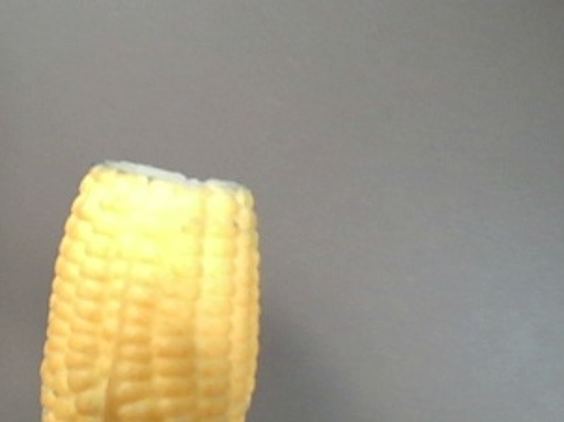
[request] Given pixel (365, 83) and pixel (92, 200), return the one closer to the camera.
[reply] pixel (92, 200)
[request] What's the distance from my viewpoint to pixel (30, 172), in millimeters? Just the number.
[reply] 303
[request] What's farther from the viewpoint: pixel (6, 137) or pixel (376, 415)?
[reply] pixel (376, 415)
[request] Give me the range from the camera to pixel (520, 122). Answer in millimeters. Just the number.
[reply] 336
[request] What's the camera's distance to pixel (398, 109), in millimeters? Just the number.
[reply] 326
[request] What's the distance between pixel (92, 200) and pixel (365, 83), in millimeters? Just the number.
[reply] 203
